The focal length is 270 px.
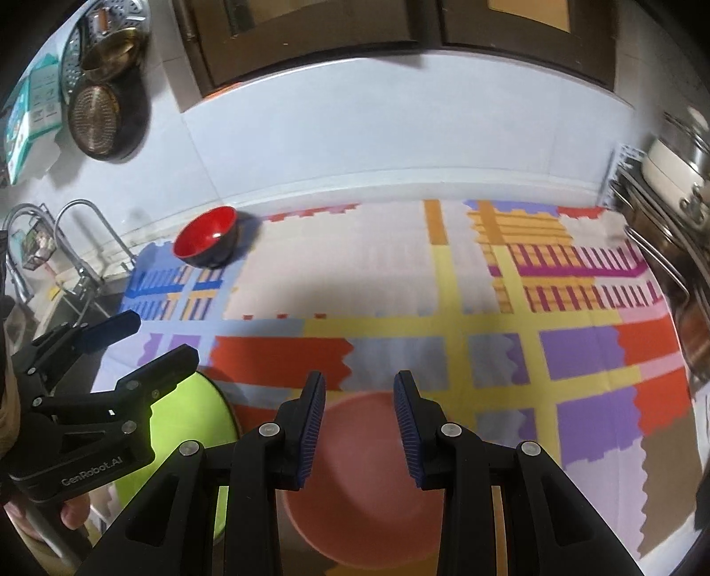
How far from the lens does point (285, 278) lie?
353mm

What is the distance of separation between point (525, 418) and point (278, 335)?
274mm

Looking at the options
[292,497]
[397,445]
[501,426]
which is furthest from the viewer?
[501,426]

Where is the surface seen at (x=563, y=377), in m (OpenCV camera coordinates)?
(0.211, 0.075, 0.217)

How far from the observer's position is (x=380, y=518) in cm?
15.6

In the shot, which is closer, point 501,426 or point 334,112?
point 501,426

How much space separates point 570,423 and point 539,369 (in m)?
0.069

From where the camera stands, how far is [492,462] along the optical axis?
0.217 feet

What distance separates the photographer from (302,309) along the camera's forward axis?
0.319 metres

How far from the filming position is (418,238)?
36.1cm

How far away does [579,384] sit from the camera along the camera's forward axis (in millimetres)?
208

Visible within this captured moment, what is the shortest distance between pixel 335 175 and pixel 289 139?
0.308ft

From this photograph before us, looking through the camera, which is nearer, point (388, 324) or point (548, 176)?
point (388, 324)

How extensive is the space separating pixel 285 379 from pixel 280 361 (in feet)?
0.072

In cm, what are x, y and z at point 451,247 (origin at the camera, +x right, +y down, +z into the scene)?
(12.3, -7.7, 34.4)

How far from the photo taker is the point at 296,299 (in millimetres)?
329

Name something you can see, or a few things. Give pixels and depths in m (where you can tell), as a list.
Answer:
- plate [191, 420]: 0.240 m
- red bowl [206, 244]
- sink tap [87, 272]
- salmon-pink bowl [368, 487]: 0.170 m

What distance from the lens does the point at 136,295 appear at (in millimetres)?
404
